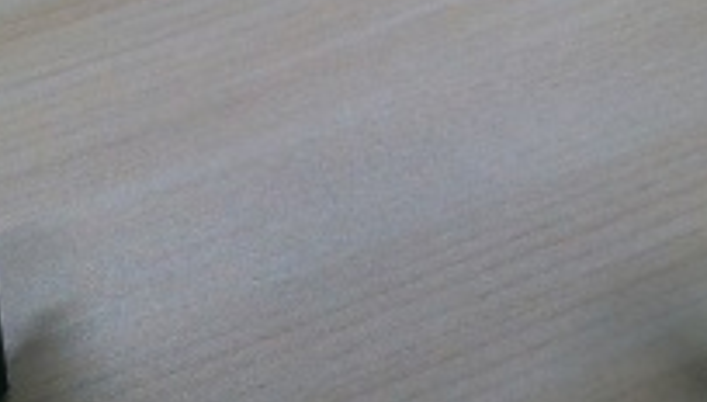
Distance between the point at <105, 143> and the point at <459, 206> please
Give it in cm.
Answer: 5.4 centimeters.
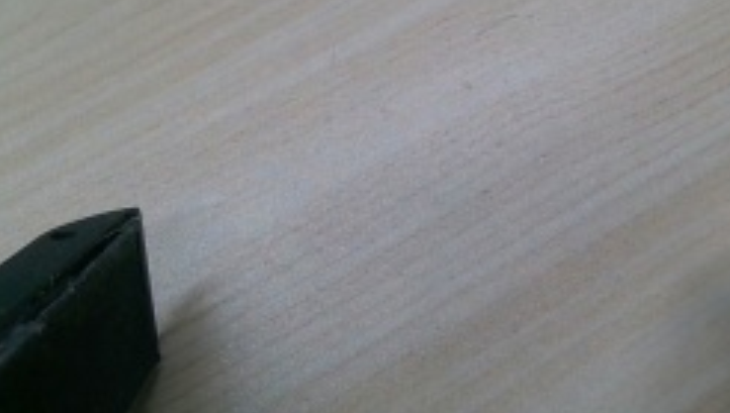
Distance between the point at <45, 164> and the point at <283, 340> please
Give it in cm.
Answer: 5.3 centimeters.
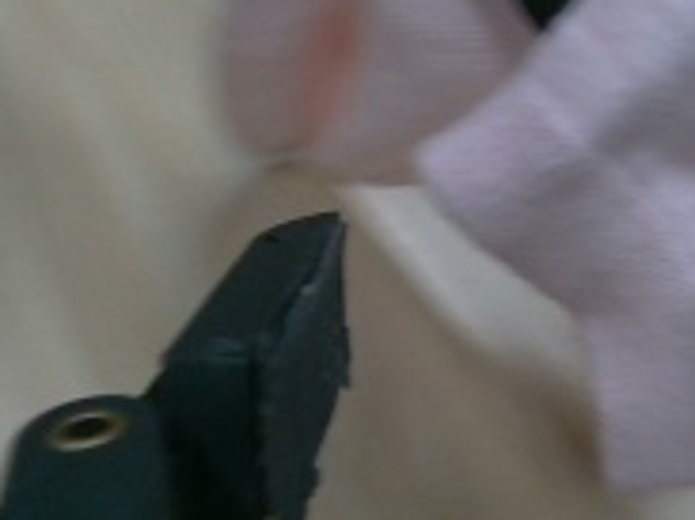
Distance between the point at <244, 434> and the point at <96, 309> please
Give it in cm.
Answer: 11.2 centimeters.
